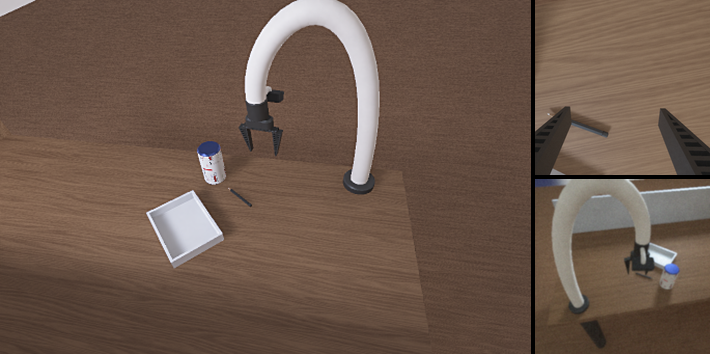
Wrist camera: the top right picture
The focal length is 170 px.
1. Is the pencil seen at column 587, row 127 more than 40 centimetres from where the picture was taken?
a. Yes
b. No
b
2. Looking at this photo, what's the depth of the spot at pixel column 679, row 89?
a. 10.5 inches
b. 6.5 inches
a
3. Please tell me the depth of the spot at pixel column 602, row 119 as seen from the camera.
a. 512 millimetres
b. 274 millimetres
b
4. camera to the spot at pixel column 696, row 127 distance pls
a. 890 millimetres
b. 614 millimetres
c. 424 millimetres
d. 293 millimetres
d
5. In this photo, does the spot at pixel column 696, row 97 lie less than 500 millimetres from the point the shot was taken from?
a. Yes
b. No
a
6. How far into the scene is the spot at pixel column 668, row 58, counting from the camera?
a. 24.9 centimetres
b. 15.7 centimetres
a
